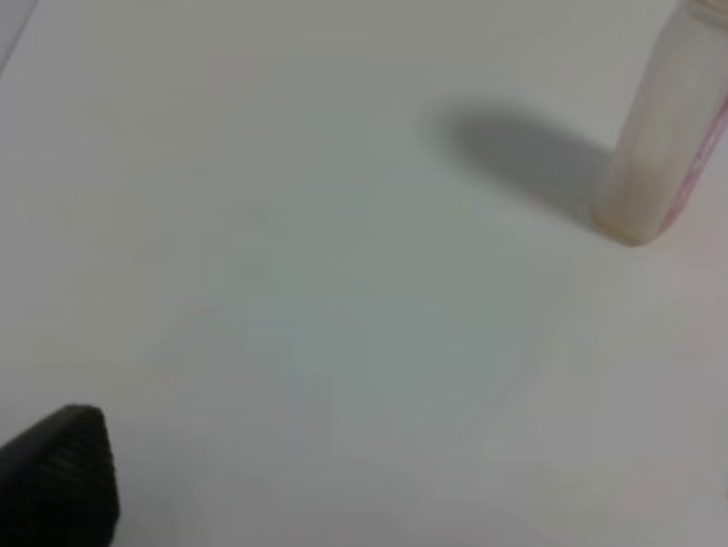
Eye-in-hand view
The distance from the camera to the point at [483, 262] is 38.5 centimeters.
Of the two, the point at [507, 487] and the point at [315, 95], the farther is the point at [315, 95].
In terms of distance to the camera, between the point at [332, 23] and the point at [482, 399] the larger belongs to the point at [332, 23].
Of the point at [139, 112] and the point at [85, 244], the one farther from the camera is the point at [139, 112].
